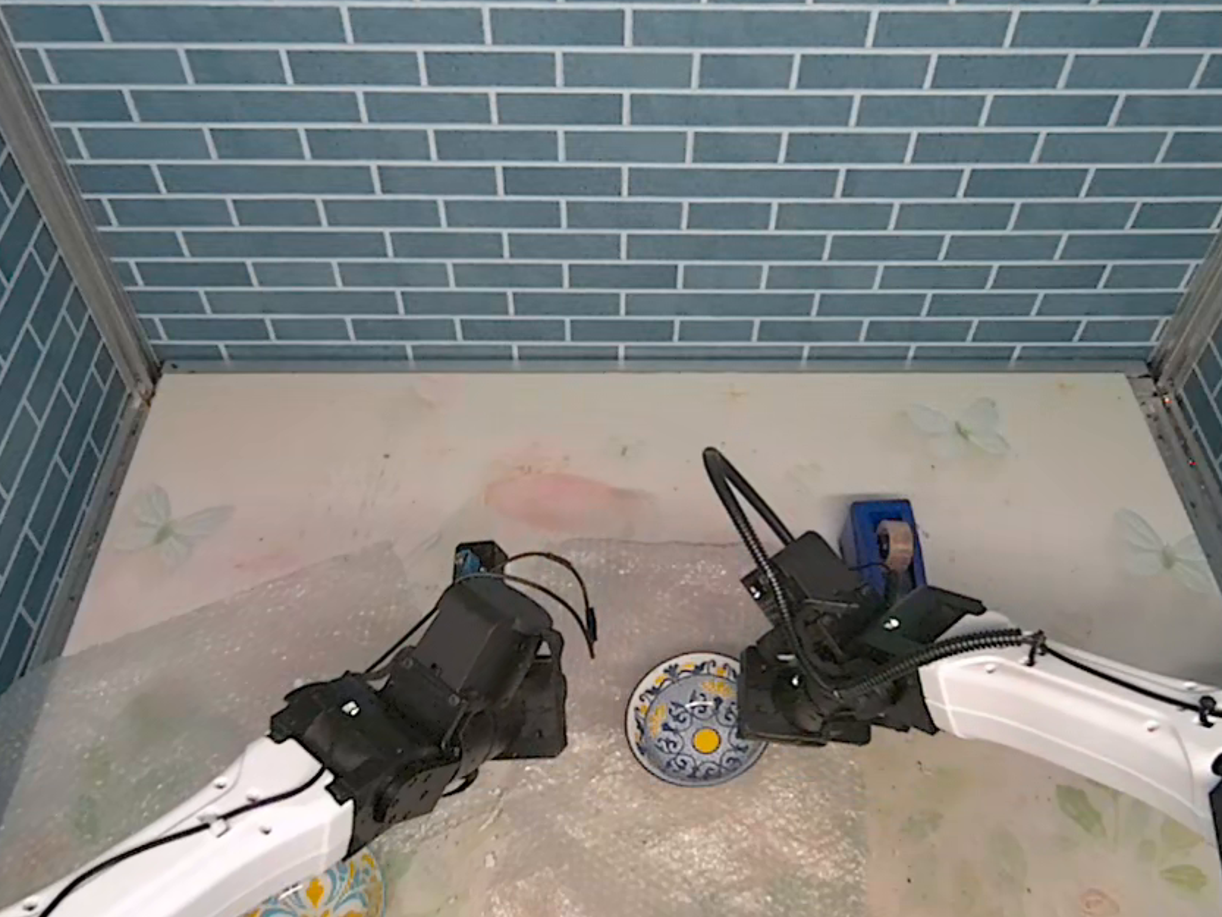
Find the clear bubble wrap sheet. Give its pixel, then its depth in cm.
(147, 678), 98.1 cm
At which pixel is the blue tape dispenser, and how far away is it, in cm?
(866, 517), 102.5 cm
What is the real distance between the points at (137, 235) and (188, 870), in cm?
82.6
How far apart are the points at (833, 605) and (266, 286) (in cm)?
77.0
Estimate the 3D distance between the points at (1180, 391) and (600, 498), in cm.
70.9
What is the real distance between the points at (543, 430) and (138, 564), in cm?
43.2
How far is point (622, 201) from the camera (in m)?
1.10
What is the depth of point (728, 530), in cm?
72.1
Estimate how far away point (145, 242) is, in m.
1.13
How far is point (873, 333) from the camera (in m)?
1.24
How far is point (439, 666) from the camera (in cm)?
61.2
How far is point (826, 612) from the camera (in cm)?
70.3
